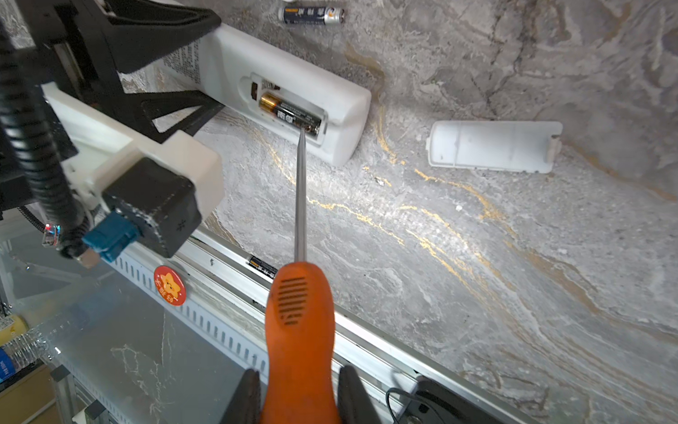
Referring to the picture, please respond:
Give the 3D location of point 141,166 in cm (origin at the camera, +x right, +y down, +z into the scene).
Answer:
(-8.8, -1.9, 12.3)

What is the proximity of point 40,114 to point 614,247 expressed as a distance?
0.254m

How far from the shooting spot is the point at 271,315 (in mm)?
89

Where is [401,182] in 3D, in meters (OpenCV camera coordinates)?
(0.038, -0.018, 0.207)

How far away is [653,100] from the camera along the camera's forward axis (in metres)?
0.158

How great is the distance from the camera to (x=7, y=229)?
19.09 inches

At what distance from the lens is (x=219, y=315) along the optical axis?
319 millimetres

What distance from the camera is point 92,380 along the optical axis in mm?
529

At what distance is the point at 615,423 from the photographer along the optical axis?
0.209 metres

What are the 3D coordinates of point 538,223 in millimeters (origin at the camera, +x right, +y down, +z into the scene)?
(109, 6, 189)

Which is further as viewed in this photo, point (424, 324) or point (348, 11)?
point (424, 324)

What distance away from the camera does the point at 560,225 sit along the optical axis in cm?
18.6

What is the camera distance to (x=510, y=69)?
6.71 inches

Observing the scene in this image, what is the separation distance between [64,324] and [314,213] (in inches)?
23.64

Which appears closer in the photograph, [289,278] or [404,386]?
[289,278]

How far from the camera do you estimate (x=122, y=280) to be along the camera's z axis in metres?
0.373

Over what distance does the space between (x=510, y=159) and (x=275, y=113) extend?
0.140 m

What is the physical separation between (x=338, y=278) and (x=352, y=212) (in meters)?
0.056

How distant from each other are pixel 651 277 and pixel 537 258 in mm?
46

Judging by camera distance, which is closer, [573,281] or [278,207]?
[573,281]

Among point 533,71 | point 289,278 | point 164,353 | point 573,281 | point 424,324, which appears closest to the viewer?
point 289,278

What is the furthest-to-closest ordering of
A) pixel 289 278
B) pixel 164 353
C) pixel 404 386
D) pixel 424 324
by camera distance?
pixel 164 353 → pixel 404 386 → pixel 424 324 → pixel 289 278

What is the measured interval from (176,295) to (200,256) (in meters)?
0.063
